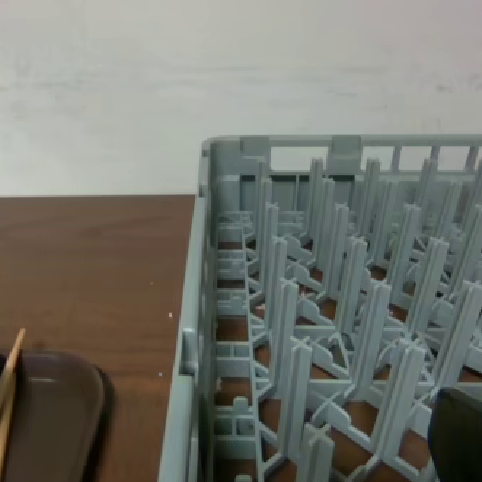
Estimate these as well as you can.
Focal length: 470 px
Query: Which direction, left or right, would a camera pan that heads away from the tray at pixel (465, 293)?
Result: left
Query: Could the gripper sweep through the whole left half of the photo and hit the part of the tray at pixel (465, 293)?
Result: no
